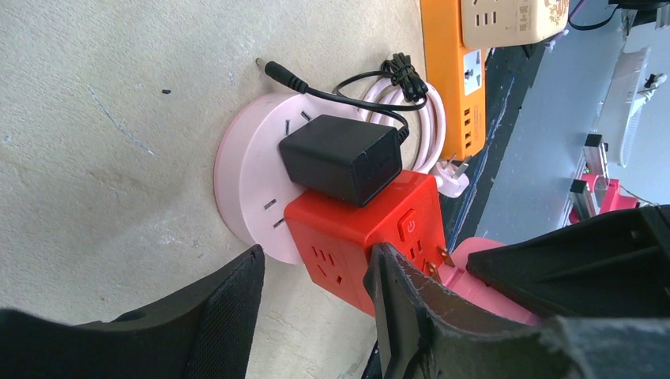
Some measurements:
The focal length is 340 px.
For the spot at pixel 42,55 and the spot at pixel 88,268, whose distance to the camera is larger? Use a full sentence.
Between the spot at pixel 42,55 and the spot at pixel 88,268, the greater distance from the camera belongs to the spot at pixel 88,268.
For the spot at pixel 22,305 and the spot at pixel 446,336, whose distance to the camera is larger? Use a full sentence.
Between the spot at pixel 22,305 and the spot at pixel 446,336, the greater distance from the camera belongs to the spot at pixel 22,305.
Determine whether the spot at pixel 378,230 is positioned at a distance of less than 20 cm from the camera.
Yes.
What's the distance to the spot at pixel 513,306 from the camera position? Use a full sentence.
The spot at pixel 513,306 has a depth from the camera of 16.1 cm.
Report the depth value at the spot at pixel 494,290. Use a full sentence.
The spot at pixel 494,290 sits 17.0 cm from the camera.
